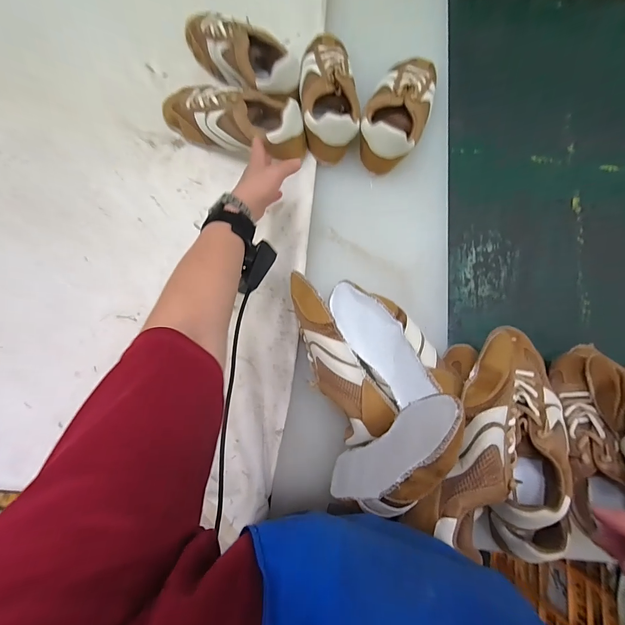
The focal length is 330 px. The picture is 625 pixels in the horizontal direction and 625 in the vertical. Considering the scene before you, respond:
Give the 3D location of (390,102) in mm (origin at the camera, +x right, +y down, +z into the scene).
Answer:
(122, -330, 526)

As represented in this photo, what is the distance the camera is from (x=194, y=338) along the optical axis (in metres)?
0.271

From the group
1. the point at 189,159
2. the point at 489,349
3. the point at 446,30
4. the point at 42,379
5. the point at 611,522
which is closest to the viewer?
the point at 611,522

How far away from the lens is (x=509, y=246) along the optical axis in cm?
59.9

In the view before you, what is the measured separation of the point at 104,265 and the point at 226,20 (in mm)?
429

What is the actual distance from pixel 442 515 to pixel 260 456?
238 mm

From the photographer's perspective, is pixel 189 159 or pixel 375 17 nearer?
pixel 189 159

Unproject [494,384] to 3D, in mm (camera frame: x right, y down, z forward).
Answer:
(187, 74, 343)

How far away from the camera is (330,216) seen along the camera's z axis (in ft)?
1.763

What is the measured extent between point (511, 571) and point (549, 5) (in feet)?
4.222

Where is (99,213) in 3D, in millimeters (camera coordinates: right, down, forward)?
(-340, -158, 535)

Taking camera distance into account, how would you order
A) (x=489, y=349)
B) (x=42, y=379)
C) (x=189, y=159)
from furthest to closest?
(x=189, y=159)
(x=42, y=379)
(x=489, y=349)

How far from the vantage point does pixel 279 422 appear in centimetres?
46.7

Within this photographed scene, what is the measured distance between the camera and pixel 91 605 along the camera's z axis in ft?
0.390

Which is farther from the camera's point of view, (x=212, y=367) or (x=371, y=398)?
(x=371, y=398)

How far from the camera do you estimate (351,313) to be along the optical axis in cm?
47.7

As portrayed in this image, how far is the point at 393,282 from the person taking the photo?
0.525 m

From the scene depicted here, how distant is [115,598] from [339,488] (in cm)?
34.0

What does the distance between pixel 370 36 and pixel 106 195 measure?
1.876ft

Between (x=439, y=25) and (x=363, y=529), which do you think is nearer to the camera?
(x=363, y=529)

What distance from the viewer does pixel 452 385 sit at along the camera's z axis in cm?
38.0

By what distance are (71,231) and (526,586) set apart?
117.6 centimetres

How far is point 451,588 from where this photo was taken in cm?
20.0
